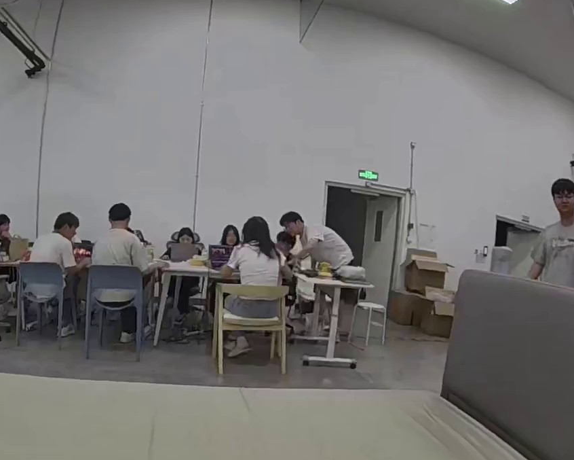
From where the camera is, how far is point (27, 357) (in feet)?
8.40

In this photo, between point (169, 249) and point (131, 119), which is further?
point (131, 119)

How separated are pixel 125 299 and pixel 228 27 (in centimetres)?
509.9

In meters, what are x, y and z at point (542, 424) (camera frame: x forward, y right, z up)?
(0.880, 0.773, -0.495)

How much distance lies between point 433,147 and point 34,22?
724.7 centimetres

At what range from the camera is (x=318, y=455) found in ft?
2.84

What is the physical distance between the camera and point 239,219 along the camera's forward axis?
19.652 ft

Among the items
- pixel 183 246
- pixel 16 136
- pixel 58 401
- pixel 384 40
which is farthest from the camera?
pixel 384 40

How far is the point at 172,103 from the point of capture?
579.7 cm

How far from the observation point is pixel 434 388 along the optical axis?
115.02 inches

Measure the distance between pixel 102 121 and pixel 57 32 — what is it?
1.97m

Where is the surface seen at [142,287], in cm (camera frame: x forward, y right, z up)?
(293.4, -116.2, -43.7)

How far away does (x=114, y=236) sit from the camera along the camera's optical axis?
3.00 metres

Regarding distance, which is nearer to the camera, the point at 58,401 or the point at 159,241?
the point at 58,401

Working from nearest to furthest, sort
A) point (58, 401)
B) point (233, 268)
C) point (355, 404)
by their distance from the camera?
point (58, 401), point (355, 404), point (233, 268)

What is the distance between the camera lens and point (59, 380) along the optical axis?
3.729 ft

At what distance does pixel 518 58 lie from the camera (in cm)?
685.1

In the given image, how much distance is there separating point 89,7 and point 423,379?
23.823ft

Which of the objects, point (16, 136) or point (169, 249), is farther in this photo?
point (16, 136)

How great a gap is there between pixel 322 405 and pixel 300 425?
197mm

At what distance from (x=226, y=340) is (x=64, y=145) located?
4.28 meters

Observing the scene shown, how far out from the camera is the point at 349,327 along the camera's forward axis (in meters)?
4.46

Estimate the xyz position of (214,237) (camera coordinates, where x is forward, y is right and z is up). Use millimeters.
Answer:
(5892, -1101, -99)
